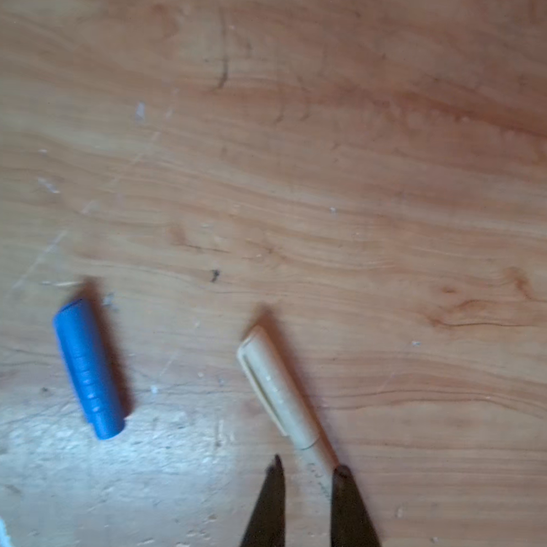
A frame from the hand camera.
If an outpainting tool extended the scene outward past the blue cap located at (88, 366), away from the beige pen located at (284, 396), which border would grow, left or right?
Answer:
left
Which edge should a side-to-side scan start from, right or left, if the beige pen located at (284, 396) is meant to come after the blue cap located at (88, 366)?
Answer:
left
